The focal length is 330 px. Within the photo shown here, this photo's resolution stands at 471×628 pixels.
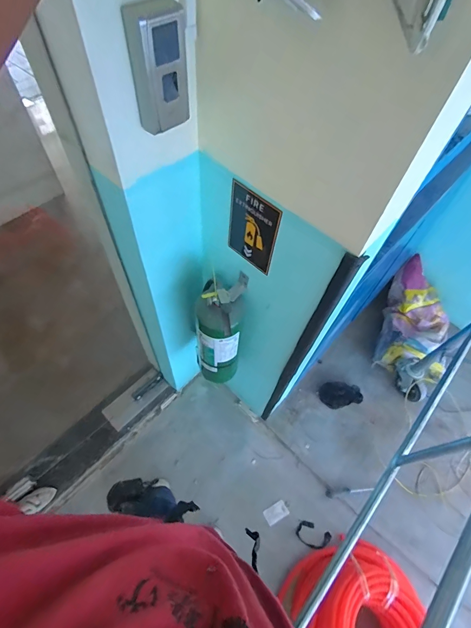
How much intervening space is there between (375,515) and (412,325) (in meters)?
0.851

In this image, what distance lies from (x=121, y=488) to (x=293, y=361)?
0.504 m

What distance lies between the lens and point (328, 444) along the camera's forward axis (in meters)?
1.395

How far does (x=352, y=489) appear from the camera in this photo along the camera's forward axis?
1289 millimetres

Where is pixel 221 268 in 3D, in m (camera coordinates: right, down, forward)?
(-0.041, -0.133, 0.969)

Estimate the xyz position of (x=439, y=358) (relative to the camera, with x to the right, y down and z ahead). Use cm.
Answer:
(77.9, 17.0, 125.6)

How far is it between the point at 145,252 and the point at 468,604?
167.6 centimetres

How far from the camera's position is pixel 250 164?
60.5 centimetres

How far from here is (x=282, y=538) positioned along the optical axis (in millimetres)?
1239

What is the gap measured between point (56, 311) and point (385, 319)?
167.5 cm

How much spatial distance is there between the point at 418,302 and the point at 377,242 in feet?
3.609

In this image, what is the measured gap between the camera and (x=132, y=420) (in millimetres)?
1421

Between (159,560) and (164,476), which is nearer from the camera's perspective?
(159,560)

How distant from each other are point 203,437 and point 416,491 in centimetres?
89.2

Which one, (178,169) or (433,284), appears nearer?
(178,169)

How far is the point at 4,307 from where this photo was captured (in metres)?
1.598

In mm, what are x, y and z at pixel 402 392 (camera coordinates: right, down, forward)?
(753, 353, 1485)

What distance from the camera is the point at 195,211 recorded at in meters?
0.794

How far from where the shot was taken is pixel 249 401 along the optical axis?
1462mm

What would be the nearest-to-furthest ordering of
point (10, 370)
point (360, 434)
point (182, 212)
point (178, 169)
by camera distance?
point (178, 169), point (182, 212), point (360, 434), point (10, 370)

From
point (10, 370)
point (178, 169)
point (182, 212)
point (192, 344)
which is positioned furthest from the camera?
point (10, 370)

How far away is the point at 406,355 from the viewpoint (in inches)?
57.47

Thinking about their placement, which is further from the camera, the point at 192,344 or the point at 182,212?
the point at 192,344
